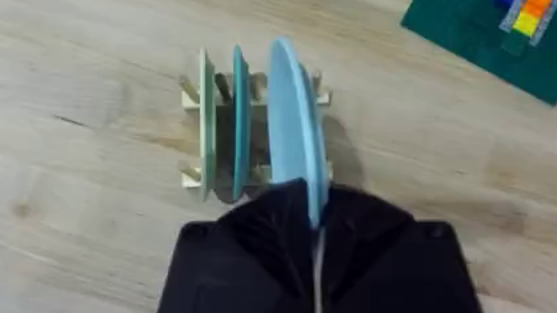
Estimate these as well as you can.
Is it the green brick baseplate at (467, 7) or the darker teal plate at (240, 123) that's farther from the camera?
the green brick baseplate
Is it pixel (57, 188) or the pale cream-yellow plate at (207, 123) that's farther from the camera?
pixel (57, 188)
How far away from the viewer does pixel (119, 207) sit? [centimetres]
approximately 42.4 centimetres
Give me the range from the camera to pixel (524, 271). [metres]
approximately 0.406 metres
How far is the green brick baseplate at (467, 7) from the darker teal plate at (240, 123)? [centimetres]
approximately 26.4 centimetres
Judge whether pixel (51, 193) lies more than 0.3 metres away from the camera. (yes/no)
yes
